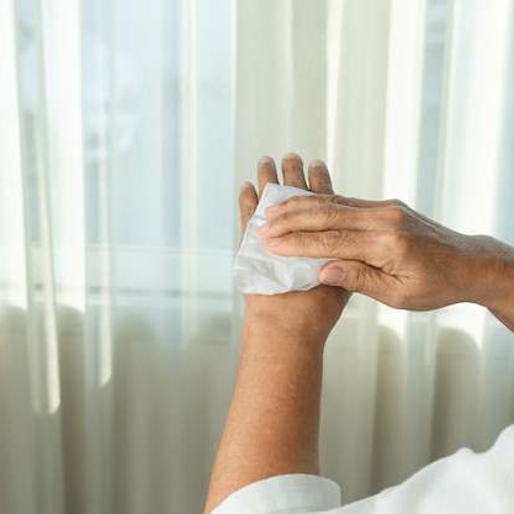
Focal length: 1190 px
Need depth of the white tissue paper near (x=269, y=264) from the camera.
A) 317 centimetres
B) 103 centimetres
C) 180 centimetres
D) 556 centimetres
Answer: B) 103 centimetres
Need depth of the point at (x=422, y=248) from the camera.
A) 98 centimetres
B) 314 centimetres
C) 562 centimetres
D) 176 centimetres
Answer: A) 98 centimetres
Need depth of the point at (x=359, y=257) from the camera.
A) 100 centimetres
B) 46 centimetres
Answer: A) 100 centimetres
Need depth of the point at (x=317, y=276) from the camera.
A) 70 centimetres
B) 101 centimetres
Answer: B) 101 centimetres
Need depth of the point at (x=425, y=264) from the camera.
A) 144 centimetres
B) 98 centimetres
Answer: B) 98 centimetres
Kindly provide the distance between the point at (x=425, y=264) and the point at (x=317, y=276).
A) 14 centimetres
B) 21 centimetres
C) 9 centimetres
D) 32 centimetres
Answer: C) 9 centimetres
